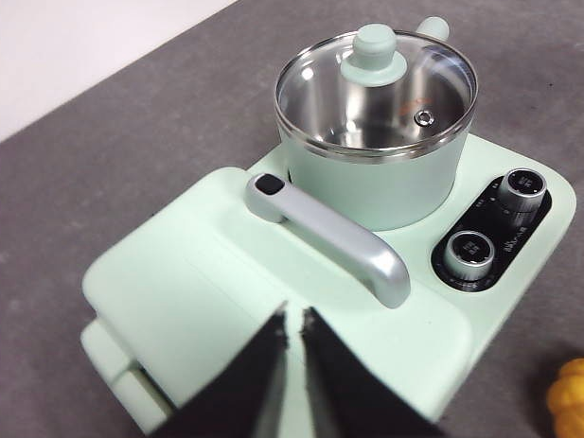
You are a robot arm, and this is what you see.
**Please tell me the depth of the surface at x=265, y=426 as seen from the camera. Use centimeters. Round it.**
approximately 9 cm

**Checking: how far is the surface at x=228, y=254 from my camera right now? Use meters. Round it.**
approximately 0.33 m

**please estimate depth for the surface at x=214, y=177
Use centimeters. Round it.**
approximately 38 cm

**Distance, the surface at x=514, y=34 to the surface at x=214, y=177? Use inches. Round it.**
approximately 20 in

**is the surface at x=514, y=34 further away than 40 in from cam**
no

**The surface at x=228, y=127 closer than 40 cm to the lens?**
no

